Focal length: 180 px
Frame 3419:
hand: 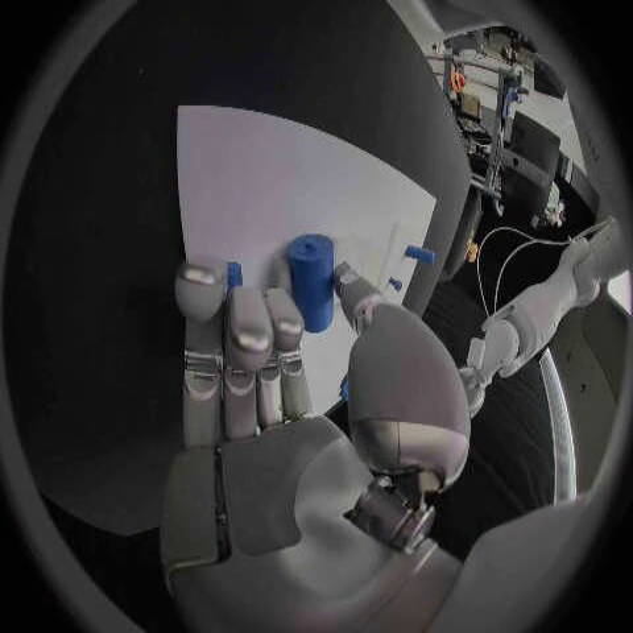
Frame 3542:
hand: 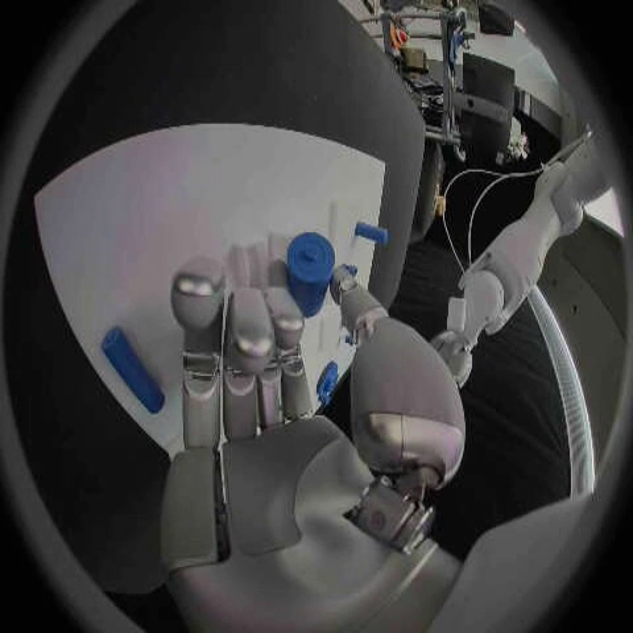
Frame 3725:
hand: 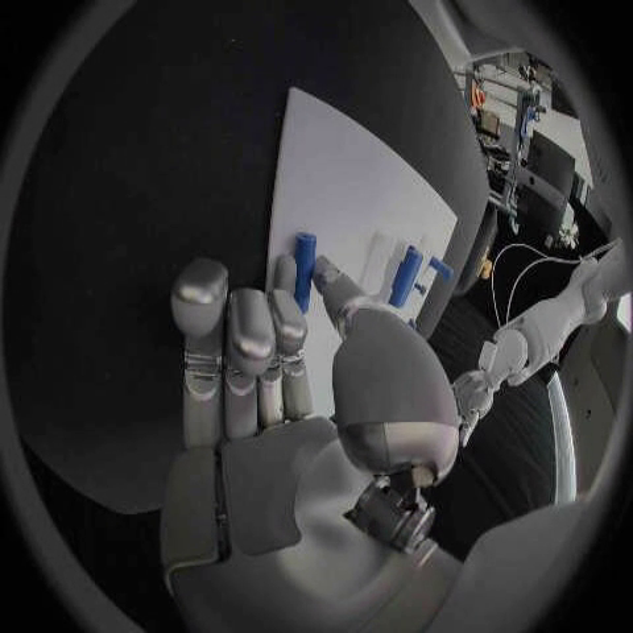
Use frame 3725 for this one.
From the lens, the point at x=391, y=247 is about 19cm away.
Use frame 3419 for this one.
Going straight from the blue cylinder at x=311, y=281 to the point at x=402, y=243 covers 19cm.
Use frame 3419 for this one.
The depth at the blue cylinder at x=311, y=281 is 12cm.
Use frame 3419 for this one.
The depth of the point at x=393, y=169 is 16cm.
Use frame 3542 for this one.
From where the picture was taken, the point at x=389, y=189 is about 30cm away.
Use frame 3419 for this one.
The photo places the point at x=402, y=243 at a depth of 24cm.
